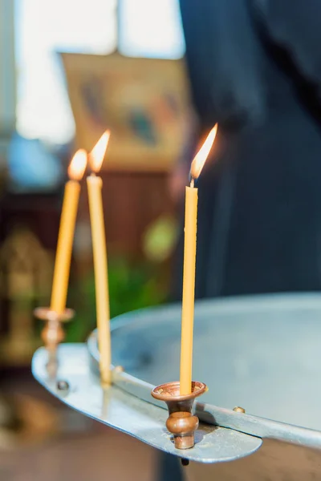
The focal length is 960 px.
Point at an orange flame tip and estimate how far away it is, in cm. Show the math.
Pixel: (203, 154)
Endpoints: (192, 182), (217, 123)
Span in pixels = sqrt((217 - 192)**2 + (182 - 123)**2) = 64 px
Physical span ~ 3.9 cm
Distance from the camera = focal length * physical span / span in pixels = 960 * 3.9 / 64 = 58.5 cm
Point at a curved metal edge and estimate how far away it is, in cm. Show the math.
Pixel: (132, 410)
Endpoints: (33, 363), (249, 454)
Span in pixels = sqrt((249 - 33)**2 + (454 - 363)**2) = 234 px
Physical span ~ 15.2 cm
Distance from the camera = focal length * physical span / span in pixels = 960 * 15.2 / 234 = 62.4 cm
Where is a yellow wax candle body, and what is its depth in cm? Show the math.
Pixel: (99, 275)
Endpoints: (95, 175), (107, 384)
Span in pixels = sqrt((107 - 95)**2 + (384 - 175)**2) = 209 px
Physical span ~ 14.8 cm
Distance from the camera = focal length * physical span / span in pixels = 960 * 14.8 / 209 = 68.0 cm
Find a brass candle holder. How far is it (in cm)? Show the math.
Pixel: (180, 411)
Endpoints: (175, 381), (186, 448)
Span in pixels = sqrt((186 - 175)**2 + (448 - 381)**2) = 68 px
Physical span ~ 3.9 cm
Distance from the camera = focal length * physical span / span in pixels = 960 * 3.9 / 68 = 55.1 cm
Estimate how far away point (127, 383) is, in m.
0.643
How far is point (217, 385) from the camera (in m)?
0.793
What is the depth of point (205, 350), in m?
0.831
